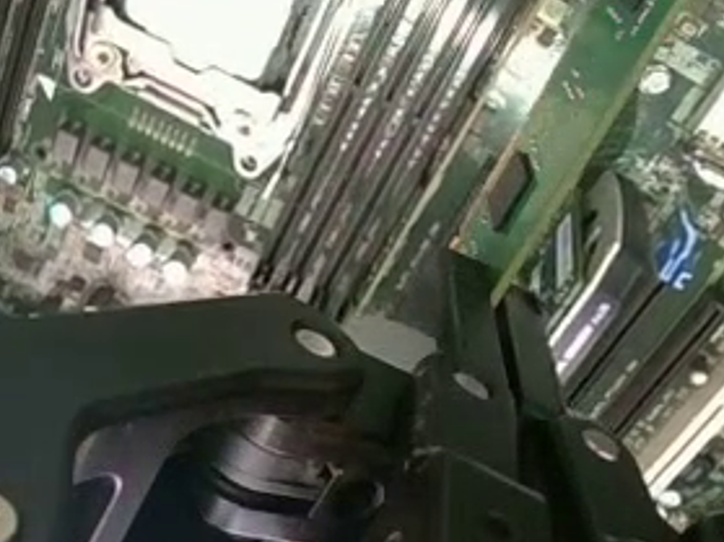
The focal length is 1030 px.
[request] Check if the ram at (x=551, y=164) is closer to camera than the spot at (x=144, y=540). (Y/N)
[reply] N
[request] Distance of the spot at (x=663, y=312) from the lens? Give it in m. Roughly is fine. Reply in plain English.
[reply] The estimated depth of the spot at (x=663, y=312) from the camera is 0.33 meters.
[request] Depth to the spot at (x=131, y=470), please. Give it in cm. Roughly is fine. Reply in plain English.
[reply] The distance from the camera to the spot at (x=131, y=470) is 10 centimeters.
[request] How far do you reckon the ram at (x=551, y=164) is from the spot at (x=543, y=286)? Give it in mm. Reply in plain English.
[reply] As the crow flies, the ram at (x=551, y=164) to the spot at (x=543, y=286) is 101 millimeters.
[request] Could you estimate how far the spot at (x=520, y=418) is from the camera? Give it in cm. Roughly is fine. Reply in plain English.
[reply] From where the picture was taken, the spot at (x=520, y=418) is about 14 centimeters away.
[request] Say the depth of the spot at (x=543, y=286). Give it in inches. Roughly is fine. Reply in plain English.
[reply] Along the camera's viewing axis, the spot at (x=543, y=286) is 11 inches out.
